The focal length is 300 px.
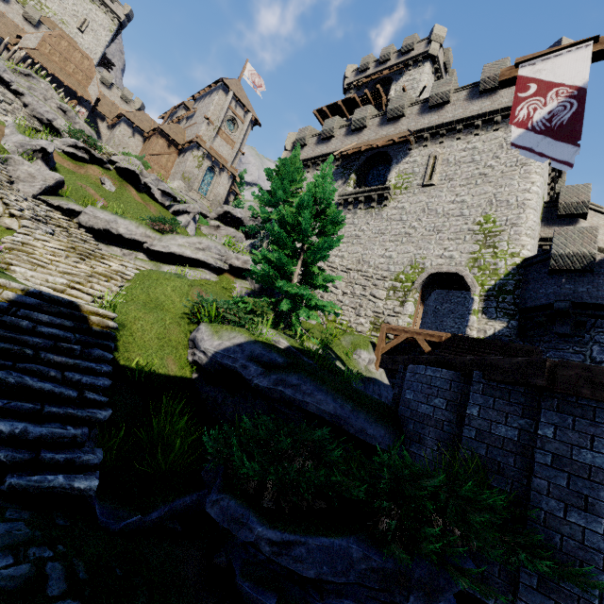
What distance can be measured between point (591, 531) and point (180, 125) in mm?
49170

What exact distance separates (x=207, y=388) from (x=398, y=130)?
22.0 meters

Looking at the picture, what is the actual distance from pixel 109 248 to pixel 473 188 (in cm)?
1984

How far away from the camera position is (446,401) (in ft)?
18.8

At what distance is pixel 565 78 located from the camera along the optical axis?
5.55 m

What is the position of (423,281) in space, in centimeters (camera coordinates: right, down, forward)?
(688, -115, 1714)

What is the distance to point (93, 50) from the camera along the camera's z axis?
1891 inches

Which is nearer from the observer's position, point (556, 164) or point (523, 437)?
point (523, 437)

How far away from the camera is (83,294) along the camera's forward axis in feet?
28.2

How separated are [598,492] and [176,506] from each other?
18.4 ft

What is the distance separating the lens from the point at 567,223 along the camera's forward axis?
17719 millimetres

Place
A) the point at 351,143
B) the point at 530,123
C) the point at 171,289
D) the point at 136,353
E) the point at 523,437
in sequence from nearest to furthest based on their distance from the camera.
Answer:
the point at 523,437, the point at 530,123, the point at 136,353, the point at 171,289, the point at 351,143

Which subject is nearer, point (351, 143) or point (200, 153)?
point (351, 143)

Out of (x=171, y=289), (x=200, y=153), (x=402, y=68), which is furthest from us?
(x=200, y=153)

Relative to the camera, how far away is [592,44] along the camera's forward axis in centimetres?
548

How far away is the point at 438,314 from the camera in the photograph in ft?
110

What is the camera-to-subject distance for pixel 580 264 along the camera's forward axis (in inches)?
467

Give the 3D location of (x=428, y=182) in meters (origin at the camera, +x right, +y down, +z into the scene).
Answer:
(7.95, -7.48, 18.92)

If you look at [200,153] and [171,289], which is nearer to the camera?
[171,289]

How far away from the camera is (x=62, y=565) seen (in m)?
2.77

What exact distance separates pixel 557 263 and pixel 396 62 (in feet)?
102

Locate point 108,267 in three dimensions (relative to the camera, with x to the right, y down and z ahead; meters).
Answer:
(-6.88, -1.22, 10.72)

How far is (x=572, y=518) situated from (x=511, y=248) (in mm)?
14208
